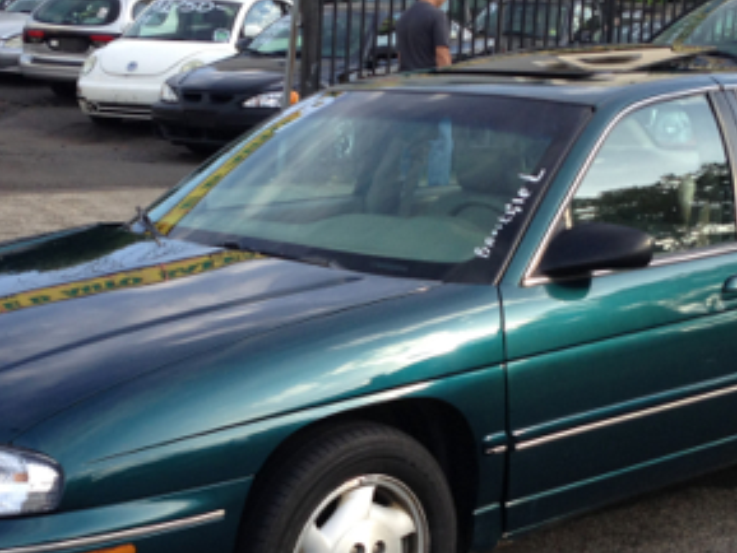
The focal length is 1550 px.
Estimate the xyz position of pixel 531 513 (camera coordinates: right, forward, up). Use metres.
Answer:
(0.45, 4.27, -0.66)

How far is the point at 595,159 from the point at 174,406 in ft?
5.39

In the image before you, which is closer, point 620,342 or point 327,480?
point 327,480

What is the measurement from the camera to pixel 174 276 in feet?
14.1

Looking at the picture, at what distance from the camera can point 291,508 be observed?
360cm

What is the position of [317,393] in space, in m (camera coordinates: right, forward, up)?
(-0.12, 3.69, -0.28)

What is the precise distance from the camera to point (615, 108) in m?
4.67

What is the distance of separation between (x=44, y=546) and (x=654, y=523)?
8.70ft

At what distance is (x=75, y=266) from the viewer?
4482mm

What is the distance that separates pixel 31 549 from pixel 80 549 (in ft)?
0.35

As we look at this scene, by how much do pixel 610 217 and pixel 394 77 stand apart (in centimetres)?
107

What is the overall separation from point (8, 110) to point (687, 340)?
1476 centimetres

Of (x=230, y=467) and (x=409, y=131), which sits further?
(x=409, y=131)

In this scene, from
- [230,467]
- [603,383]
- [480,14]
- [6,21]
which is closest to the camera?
[230,467]

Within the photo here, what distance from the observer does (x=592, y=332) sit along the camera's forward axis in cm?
432

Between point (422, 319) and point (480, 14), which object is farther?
point (480, 14)

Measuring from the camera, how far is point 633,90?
4.79m

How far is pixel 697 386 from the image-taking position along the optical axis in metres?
4.65

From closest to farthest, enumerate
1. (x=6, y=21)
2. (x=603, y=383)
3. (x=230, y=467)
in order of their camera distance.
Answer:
1. (x=230, y=467)
2. (x=603, y=383)
3. (x=6, y=21)

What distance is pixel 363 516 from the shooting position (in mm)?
3793

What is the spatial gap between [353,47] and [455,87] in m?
9.38

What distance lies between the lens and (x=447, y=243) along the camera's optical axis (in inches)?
172

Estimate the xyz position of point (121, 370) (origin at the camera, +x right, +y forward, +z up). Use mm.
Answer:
(-575, 3573, -219)
